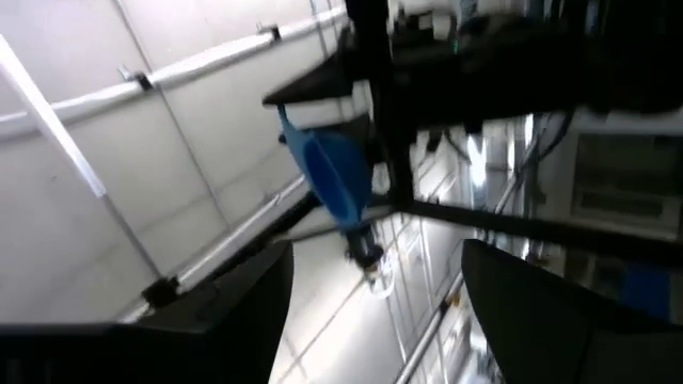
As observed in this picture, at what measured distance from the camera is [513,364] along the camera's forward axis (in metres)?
0.079

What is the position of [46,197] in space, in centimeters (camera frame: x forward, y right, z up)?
(152.4, -132.6, -1.3)

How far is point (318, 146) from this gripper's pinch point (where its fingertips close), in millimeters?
90

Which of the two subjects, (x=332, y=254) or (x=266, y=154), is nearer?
(x=266, y=154)

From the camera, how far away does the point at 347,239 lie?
2979 mm

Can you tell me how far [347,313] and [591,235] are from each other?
108.68 inches

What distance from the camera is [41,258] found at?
154.2 cm

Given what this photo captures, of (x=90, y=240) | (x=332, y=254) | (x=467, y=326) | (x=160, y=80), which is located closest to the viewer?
(x=90, y=240)

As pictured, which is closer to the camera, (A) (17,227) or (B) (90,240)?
(A) (17,227)

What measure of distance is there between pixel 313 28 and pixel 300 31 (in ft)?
0.496

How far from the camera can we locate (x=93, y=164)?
171.3 cm

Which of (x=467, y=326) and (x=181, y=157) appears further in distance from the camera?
(x=467, y=326)

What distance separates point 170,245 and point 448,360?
3362mm

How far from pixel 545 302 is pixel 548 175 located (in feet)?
17.828

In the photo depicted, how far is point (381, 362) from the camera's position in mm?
3527

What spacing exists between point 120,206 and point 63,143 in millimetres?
712

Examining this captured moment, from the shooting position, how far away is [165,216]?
201.4 cm

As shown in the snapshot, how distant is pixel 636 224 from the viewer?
431.9cm

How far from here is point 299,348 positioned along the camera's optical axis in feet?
9.002

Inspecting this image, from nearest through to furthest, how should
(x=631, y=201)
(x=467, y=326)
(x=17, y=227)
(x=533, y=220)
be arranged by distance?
(x=533, y=220) → (x=17, y=227) → (x=467, y=326) → (x=631, y=201)

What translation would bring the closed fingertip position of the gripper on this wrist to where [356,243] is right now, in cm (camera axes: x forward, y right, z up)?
(285.4, 11.5, -40.1)

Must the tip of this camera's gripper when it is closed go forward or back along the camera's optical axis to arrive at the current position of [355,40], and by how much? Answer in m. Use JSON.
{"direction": "forward", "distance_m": 0.090}

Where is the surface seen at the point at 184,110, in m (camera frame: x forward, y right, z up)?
(2.002, -0.925, 0.494)

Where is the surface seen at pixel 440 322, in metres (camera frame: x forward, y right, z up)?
(3.046, 0.869, -1.135)

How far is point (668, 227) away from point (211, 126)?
5.204 metres

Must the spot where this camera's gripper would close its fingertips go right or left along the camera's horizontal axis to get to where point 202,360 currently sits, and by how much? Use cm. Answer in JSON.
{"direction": "left", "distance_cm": 3.2}

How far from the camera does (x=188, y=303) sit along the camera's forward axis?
6.5 centimetres
